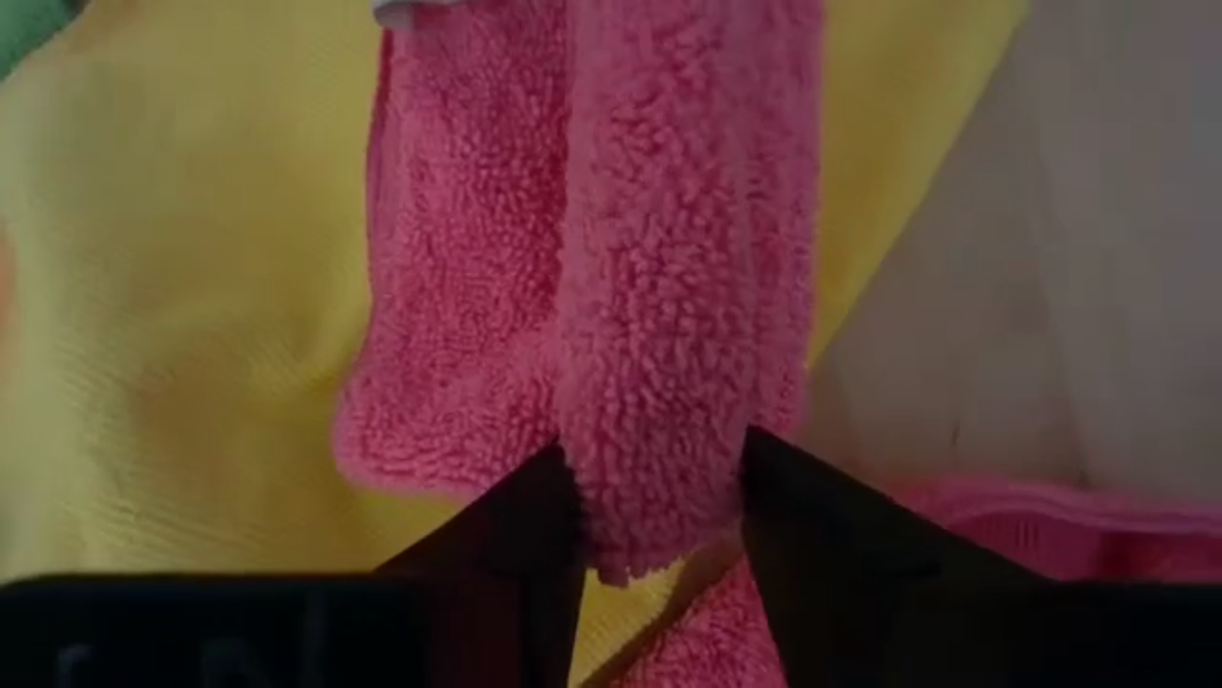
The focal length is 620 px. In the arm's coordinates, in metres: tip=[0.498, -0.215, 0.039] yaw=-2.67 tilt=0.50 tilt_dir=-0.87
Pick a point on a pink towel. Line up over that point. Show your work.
Pink towel: at (673, 287)
Spot straight below the gripper: (673, 458)
Offset right in the picture ≈ 0.002 m
Offset up in the picture ≈ 0.026 m
Picture right, in the arm's axes = (cos(yaw), sin(yaw)) = (cos(-2.67), sin(-2.67)) = (-0.891, -0.454)
Picture up, in the arm's axes = (-sin(yaw), cos(yaw)) = (0.454, -0.891)
Move = offset right × picture right + offset up × picture up = 0.002 × (-0.891, -0.454) + 0.026 × (0.454, -0.891) = (0.010, -0.024) m
New position = tip + move = (0.498, -0.215) + (0.010, -0.024) = (0.508, -0.239) m
Distance to move = √(0.010² + (-0.024)²) = 0.026 m
Lined up already (within 0.02 m)? 0.026 ≥ 0.02, so no
